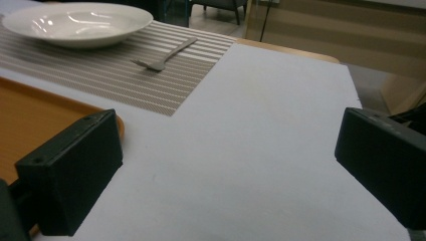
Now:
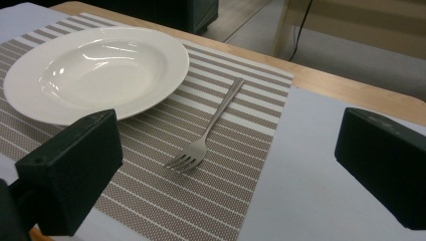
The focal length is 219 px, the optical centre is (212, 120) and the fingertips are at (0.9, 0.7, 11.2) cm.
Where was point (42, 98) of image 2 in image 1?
[32, 32]
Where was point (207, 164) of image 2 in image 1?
[164, 72]
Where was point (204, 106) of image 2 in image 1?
[163, 49]
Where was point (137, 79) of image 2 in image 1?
[111, 33]
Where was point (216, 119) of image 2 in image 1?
[172, 54]
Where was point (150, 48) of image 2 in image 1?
[123, 17]
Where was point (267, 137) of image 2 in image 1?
[211, 62]
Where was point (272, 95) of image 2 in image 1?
[218, 46]
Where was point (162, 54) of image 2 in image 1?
[131, 18]
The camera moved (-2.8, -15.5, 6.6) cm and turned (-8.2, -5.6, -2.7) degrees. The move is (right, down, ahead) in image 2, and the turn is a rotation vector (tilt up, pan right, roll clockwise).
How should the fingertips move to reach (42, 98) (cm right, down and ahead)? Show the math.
Match in image 1: (32, 32)
Lens distortion: small
Corrected for the turn = (32, 32) rotated by (8.2, 5.6, 2.7) degrees = (59, -7)
Shift in y = -7 - 98 = -105 px
Pixels from centre = -7 - 120 = -127 px
Depth = (focal length * move down - pixels from centre * move ahead) / shift = (219 * (-15.5) - (-127) * 6.6) / (-105) = (-3394.5 - (-838.2)) / (-105) = -2556.3 / (-105) = 24.3 cm
Right of the camera ≈ -19.1 cm
Down from the camera ≈ -2.4 cm
Offset = (right, down, depth) - fingertips = (-19.1, -2.4, 24.3) - (0.9, 0.7, 11.2) = (-20.0, -3.1, 13.1) cm
Is that point where the fingertips would close? no
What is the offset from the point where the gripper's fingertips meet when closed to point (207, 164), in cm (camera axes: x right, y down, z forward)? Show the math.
Match in image 1: (164, 72)
Lens distortion: small
Corrected for the turn = (164, 72) rotated by (8.2, 5.6, 2.7) degrees = (188, 37)
Shift in y = 37 - 164 = -127 px
Pixels from centre = 37 - 120 = -83 px
Depth = (focal length * move down - pixels from centre * move ahead) / shift = (219 * (-15.5) - (-83) * 6.6) / (-127) = (-3394.5 - (-547.8)) / (-127) = -2846.7 / (-127) = 22.4 cm
Right of the camera = (x - centre x) * depth / focal length = (207 - 212) * 22.4 / 219 = -0.5 cm
Down from the camera = (y - centre y) * depth / focal length = (164 - 120) * 22.4 / 219 = 4.5 cm
Offset = (right, down, depth) - fingertips = (-0.5, 4.5, 22.4) - (0.9, 0.7, 11.2) = (-1.4, 3.8, 11.2) cm
Is that point where the fingertips would close? no
